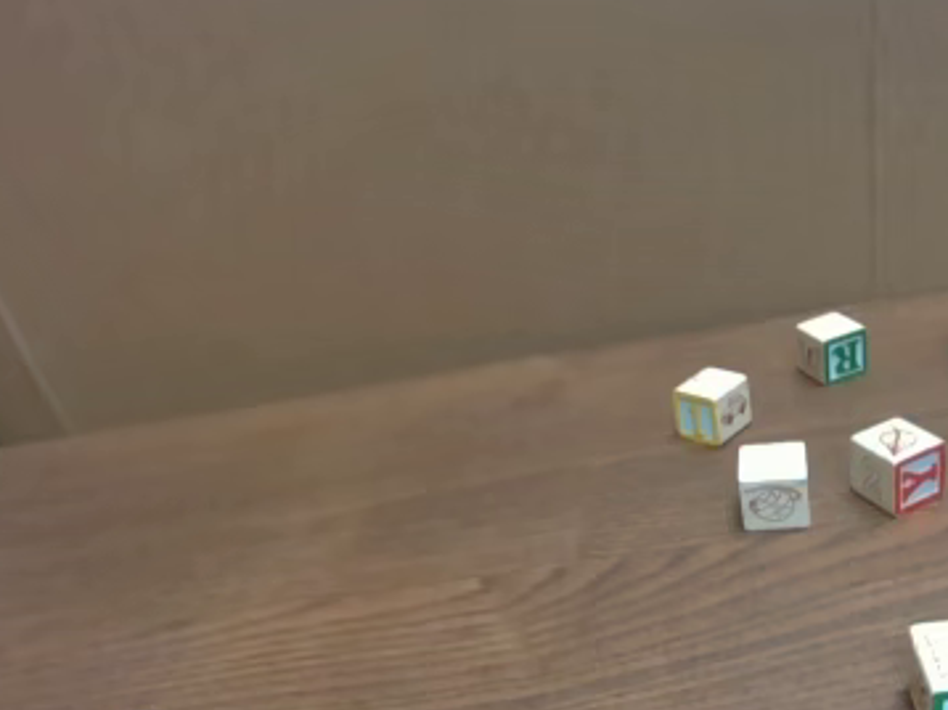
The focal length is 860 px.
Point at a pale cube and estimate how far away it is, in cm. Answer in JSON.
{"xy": [769, 462], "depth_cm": 39.3}
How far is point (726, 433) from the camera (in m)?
0.470
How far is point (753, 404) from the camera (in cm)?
50.6
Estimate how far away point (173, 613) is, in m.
0.427
